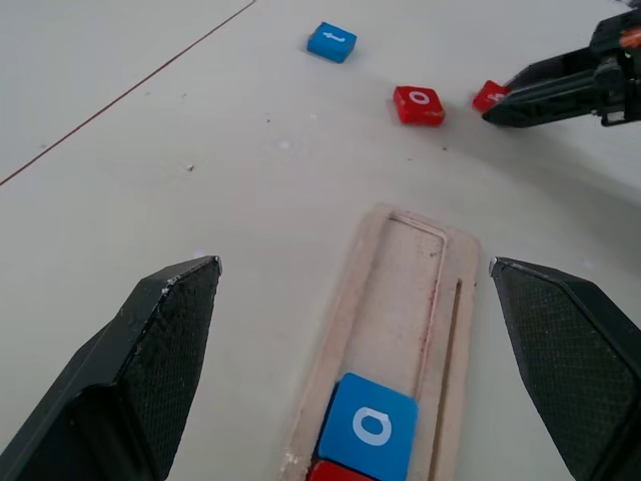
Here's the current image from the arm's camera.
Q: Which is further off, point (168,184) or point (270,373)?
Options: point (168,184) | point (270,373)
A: point (168,184)
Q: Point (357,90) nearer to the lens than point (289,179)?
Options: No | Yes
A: No
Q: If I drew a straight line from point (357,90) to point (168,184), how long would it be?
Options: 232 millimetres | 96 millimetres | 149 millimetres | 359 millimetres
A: 149 millimetres
